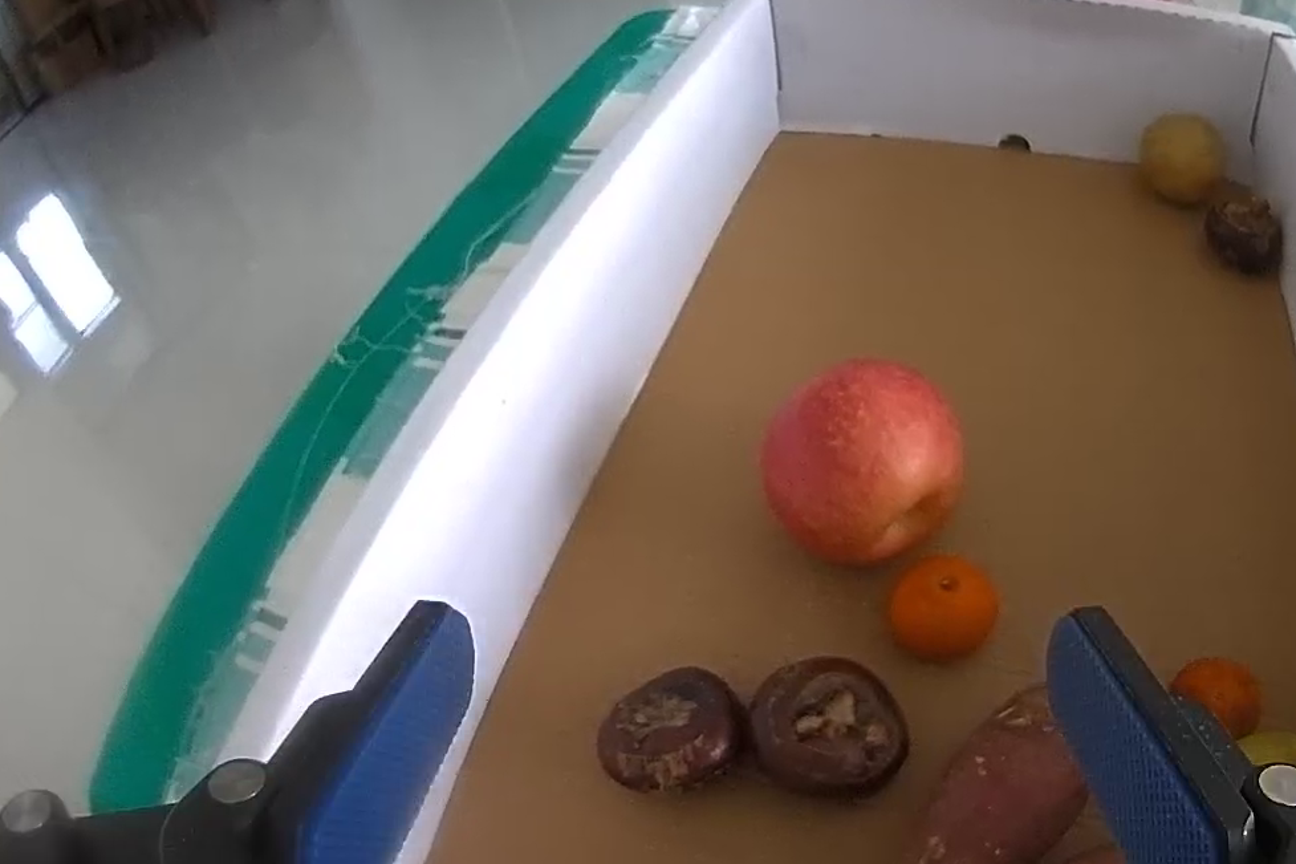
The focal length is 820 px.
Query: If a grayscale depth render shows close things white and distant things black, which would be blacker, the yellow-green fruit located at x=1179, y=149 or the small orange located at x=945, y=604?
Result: the yellow-green fruit
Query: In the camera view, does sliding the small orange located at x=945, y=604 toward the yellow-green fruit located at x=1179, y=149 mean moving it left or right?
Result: right
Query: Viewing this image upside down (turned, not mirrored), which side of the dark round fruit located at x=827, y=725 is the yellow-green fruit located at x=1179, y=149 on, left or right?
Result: left
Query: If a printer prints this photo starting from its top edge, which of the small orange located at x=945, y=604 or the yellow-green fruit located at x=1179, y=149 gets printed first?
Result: the yellow-green fruit
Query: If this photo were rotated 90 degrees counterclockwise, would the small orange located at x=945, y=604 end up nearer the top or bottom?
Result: top
